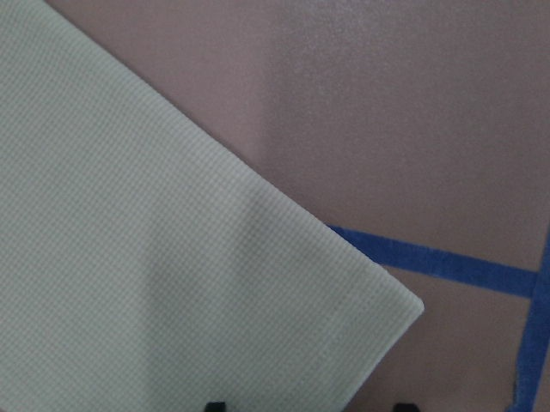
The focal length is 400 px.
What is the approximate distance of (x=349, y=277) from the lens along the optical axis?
0.146 meters

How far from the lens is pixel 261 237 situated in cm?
14.8

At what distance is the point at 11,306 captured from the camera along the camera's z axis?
153 mm

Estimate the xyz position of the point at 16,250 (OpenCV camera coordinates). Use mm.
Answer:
(-100, 18, 153)

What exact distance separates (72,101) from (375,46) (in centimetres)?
11.7

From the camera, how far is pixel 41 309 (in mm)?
152

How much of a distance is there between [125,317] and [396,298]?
0.102m

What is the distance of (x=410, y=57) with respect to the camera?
5.83 inches

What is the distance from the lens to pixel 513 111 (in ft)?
0.480

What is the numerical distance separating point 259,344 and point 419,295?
0.205 feet

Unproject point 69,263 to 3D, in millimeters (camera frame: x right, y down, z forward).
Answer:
(-79, 22, 152)

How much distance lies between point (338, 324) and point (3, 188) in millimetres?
138

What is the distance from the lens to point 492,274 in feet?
0.479

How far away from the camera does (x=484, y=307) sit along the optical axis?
147 mm

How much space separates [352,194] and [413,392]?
77 millimetres

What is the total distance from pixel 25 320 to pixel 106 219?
0.166 ft

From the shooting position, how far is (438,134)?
147 mm

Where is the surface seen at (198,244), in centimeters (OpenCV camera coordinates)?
(-2.9, 1.5, 14.9)
